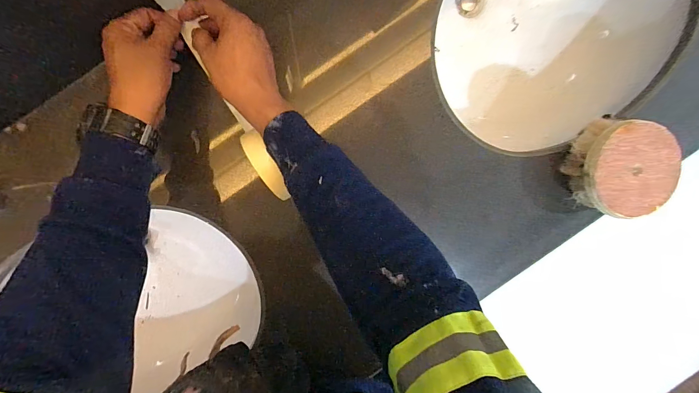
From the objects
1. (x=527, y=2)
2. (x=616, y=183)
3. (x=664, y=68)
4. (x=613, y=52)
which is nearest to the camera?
(x=616, y=183)

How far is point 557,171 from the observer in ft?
1.628

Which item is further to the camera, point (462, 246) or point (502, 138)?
point (502, 138)

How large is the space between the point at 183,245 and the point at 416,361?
0.561 meters

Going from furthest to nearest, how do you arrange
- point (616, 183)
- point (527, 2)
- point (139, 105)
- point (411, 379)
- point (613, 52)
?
point (527, 2)
point (613, 52)
point (616, 183)
point (139, 105)
point (411, 379)

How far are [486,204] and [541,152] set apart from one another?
0.355ft

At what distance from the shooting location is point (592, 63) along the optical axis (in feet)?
1.814

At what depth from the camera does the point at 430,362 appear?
22.0cm

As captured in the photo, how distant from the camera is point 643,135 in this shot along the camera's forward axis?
1.400ft

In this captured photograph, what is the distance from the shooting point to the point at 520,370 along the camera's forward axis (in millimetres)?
216

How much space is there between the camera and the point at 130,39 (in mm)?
339

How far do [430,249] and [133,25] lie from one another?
1.271 feet

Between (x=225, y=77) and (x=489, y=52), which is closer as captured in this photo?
(x=225, y=77)

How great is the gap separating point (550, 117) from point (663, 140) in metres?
0.171

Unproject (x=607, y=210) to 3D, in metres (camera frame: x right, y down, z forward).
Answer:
(0.355, 0.020, 0.446)

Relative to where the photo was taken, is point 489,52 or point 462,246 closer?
point 462,246

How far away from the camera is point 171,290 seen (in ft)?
2.109

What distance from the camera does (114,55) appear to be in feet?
1.086

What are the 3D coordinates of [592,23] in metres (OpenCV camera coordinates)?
(0.436, -0.310, 0.582)

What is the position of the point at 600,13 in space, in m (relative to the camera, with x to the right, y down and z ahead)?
(0.442, -0.322, 0.570)

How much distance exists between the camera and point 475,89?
2.101 ft

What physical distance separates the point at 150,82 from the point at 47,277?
0.675 feet

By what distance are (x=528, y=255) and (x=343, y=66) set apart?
0.399m
